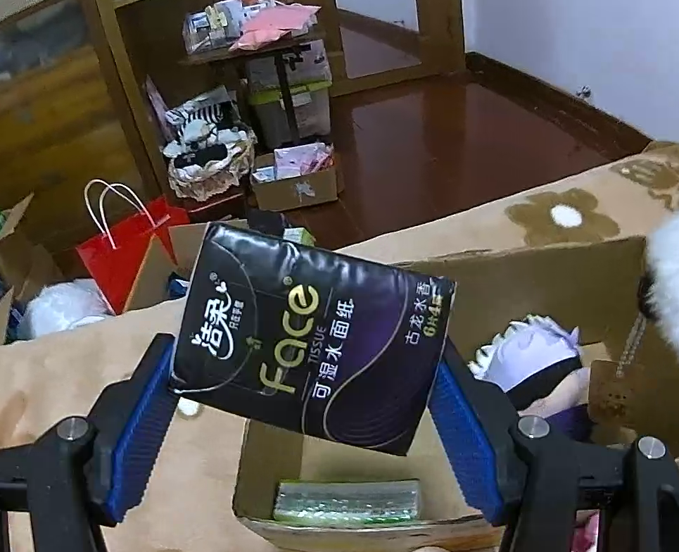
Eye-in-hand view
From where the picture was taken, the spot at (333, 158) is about 47.1 in away.
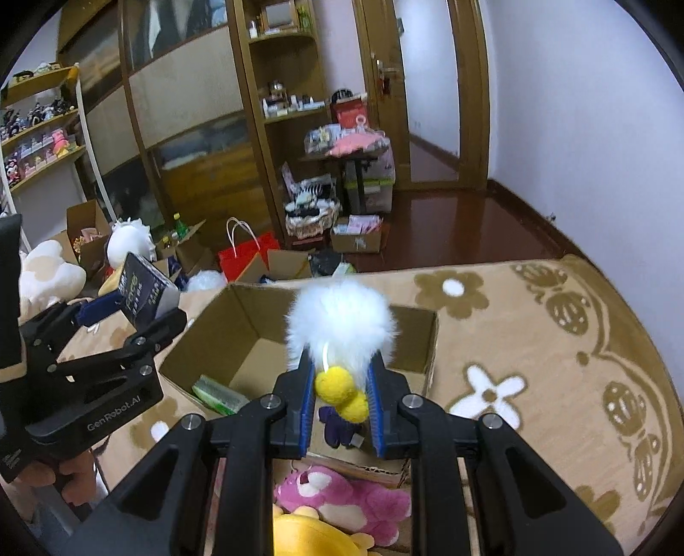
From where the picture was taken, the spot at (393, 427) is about 2.7 in away.
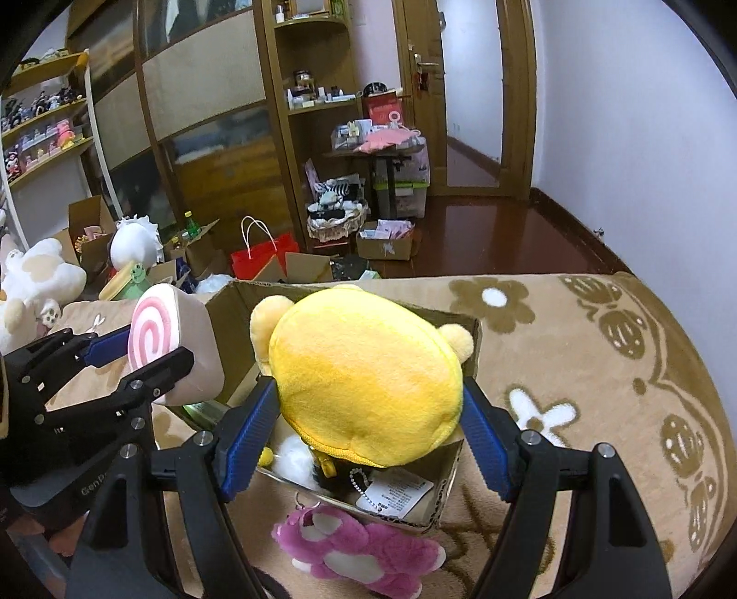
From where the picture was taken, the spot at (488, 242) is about 54.0 in away.
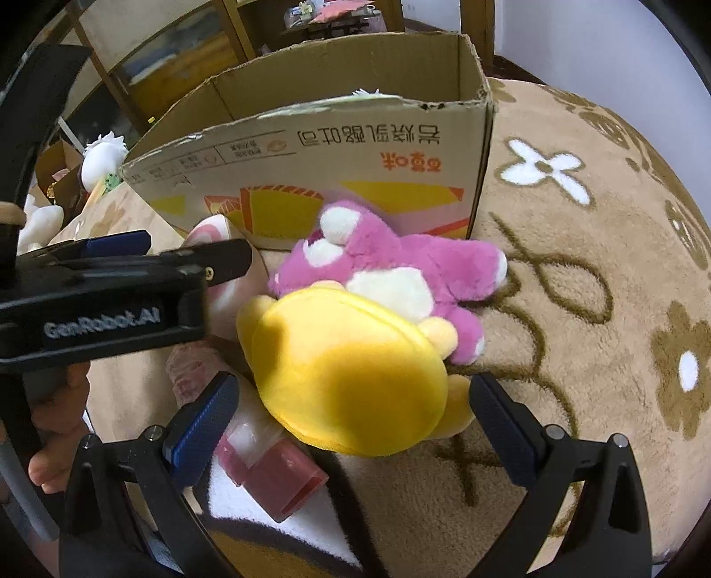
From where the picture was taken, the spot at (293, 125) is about 3.6 in away.
